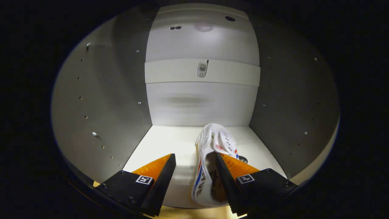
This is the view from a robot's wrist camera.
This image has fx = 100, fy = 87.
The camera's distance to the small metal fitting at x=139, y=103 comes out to 9 inches.
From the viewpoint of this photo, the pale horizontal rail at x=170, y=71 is 10 inches away.
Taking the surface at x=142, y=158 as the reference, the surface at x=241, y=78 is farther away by 3 inches.
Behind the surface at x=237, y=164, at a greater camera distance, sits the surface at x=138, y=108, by 5 inches.
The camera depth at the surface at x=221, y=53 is 9 inches.
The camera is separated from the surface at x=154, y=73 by 10 inches.
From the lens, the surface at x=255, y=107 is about 11 inches away.
